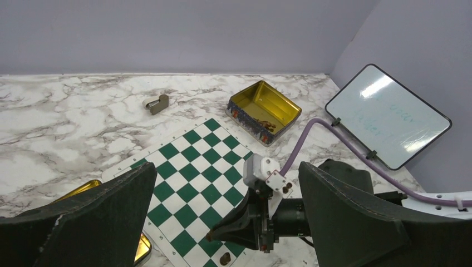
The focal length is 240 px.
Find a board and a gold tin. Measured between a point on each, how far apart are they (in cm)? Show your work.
Board: pixel (396, 123), depth ≈ 73.5 cm
Gold tin: pixel (261, 109), depth ≈ 77.4 cm
Gap across the image ≈ 41.4 cm
Depth gap = 77.4 − 73.5 = 3.9 cm
Straight-line distance = √(gap across the image² + depth gap²) = √(41.4² + 3.9²) = 41.6 cm
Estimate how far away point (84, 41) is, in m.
0.61
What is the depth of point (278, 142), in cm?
70.2
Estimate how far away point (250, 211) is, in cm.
33.1
